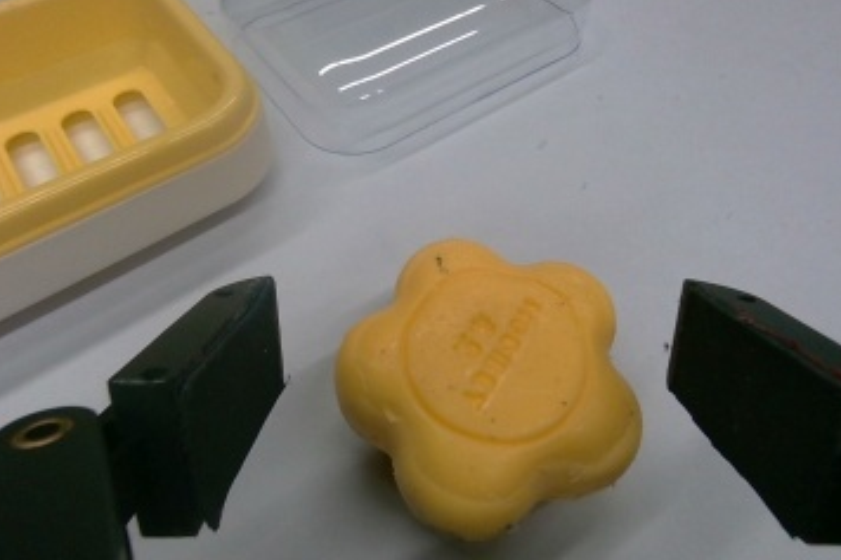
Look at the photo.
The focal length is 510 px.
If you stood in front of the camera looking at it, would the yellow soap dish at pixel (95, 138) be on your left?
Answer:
no
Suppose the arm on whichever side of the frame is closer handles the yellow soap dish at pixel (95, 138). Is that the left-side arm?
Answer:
yes
